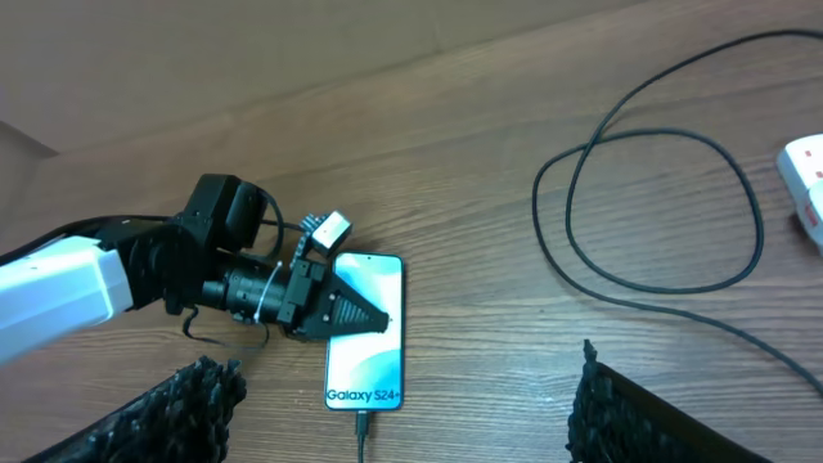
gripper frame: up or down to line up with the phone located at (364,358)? Down
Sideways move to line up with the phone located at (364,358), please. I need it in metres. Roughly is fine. Left 0.05 m
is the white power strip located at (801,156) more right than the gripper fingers Yes
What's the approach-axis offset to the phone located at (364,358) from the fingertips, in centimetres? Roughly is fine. Approx. 26 cm
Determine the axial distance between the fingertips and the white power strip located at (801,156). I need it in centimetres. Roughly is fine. Approx. 28 cm
